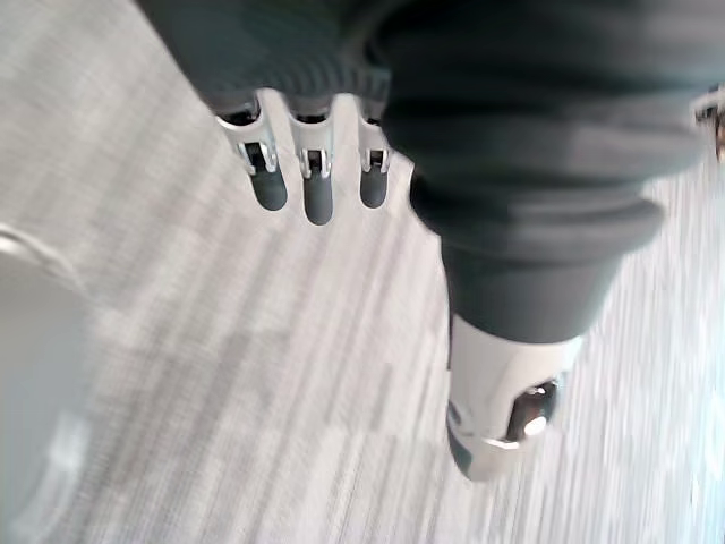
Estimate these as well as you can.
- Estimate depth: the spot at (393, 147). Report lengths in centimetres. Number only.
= 6.5
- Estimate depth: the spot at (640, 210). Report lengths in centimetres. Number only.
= 6.2
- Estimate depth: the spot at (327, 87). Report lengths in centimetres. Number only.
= 7.0
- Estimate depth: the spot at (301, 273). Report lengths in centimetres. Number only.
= 65.8
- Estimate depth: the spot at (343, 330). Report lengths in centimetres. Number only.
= 71.1
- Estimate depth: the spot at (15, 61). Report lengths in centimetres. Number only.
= 42.7
